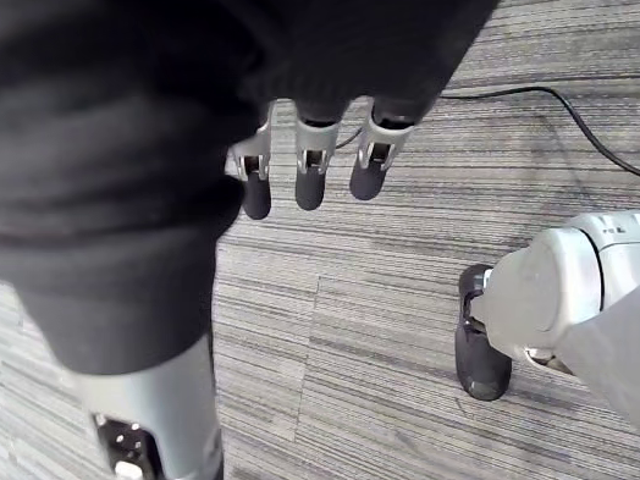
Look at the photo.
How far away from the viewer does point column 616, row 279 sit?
It's about 20.9 cm away.
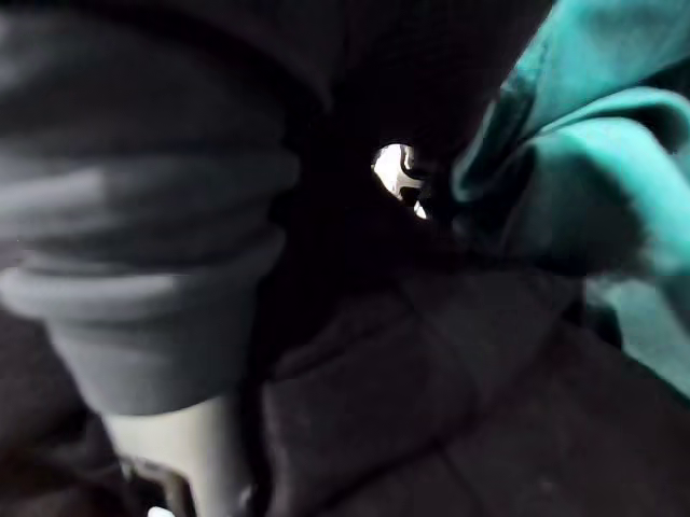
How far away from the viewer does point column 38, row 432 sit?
It's about 6.6 cm away.
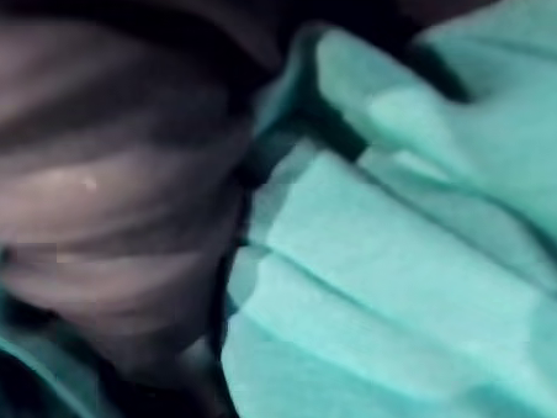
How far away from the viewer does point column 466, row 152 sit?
It's about 5.8 cm away.
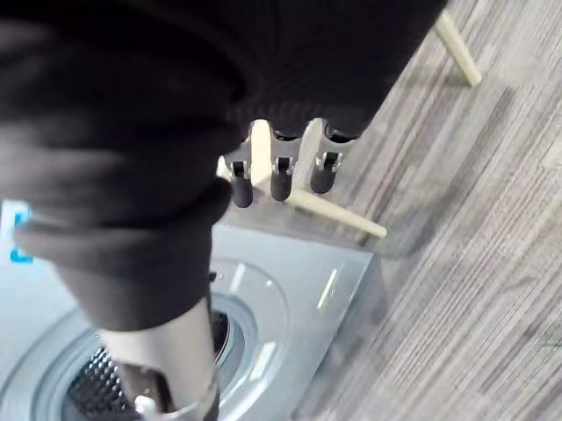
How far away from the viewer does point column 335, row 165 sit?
It's about 14.7 cm away.
